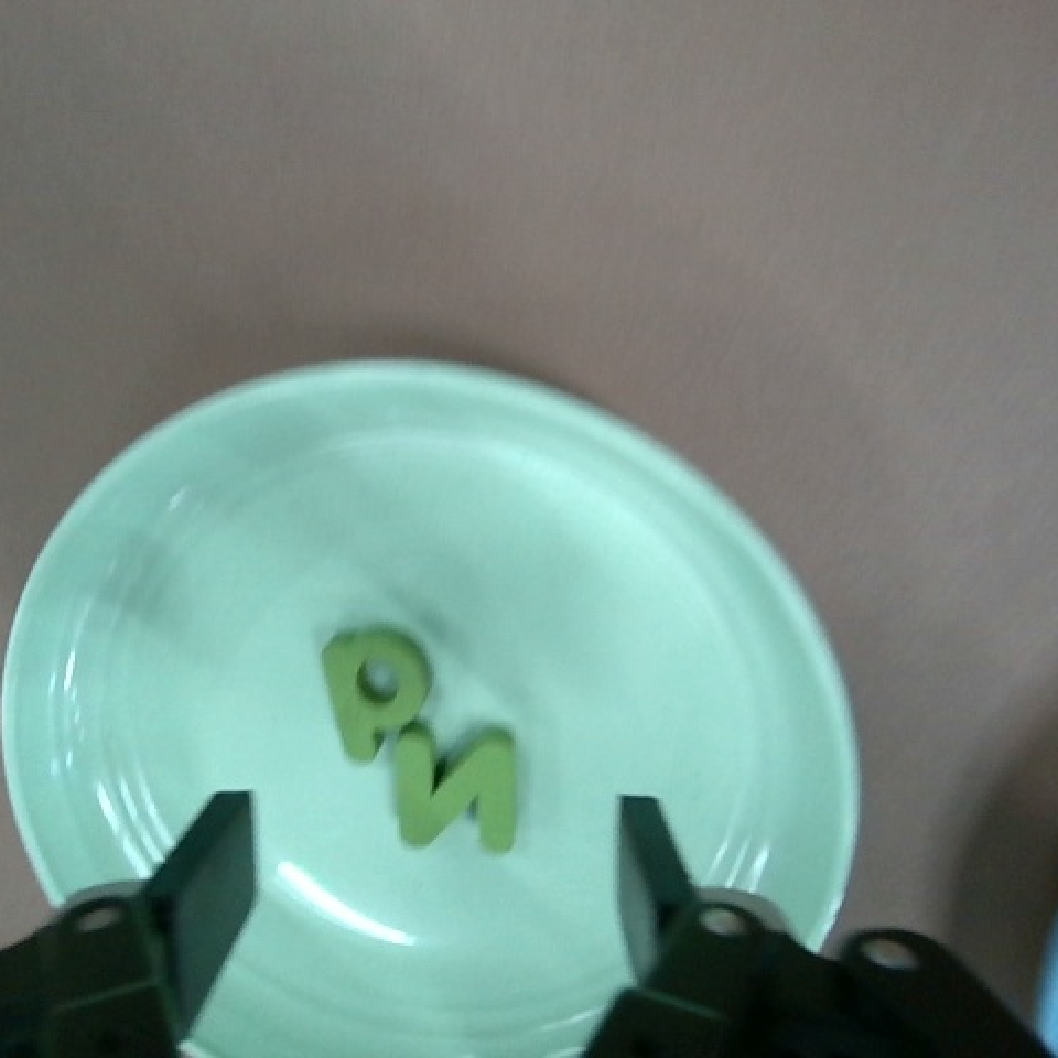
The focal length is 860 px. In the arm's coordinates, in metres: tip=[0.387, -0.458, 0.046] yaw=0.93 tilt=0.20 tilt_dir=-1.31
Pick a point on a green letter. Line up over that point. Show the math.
Green letter: at (433, 794)
Where the gripper would land: (462, 766)
Offset right in the image ≈ -0.007 m
Offset up in the image ≈ -0.008 m
Image right, in the arm's axes = (cos(yaw), sin(yaw)) = (cos(0.93), sin(0.93)) = (0.598, 0.802)
Image up, in the arm's axes = (-sin(yaw), cos(yaw)) = (-0.802, 0.598)
Move = offset right · image right + offset up · image up = -0.007 · (0.598, 0.802) + (-0.008) · (-0.802, 0.598) = (0.002, -0.010) m
New position = tip + move = (0.387, -0.458) + (0.002, -0.010) = (0.389, -0.468) m
Distance to move = √(0.002² + (-0.010)²) = 0.010 m
Lined up before moving (within 0.02 m)? 0.010 < 0.02, so yes
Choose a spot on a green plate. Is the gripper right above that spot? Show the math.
Green plate: at (596, 611)
Where the gripper would land: (462, 766)
Offset right in the image ≈ 0.031 m
Offset up in the image ≈ 0.037 m
Image right, in the arm's axes = (cos(yaw), sin(yaw)) = (cos(0.93), sin(0.93)) = (0.598, 0.802)
Image up, in the arm's axes = (-sin(yaw), cos(yaw)) = (-0.802, 0.598)
Move = offset right · image right + offset up · image up = 0.031 · (0.598, 0.802) + 0.037 · (-0.802, 0.598) = (-0.011, 0.047) m
New position = tip + move = (0.387, -0.458) + (-0.011, 0.047) = (0.376, -0.411) m
Distance to move = √((-0.011)² + 0.047²) = 0.048 m
Lined up (within 0.02 m)? 0.048 ≥ 0.02, so no
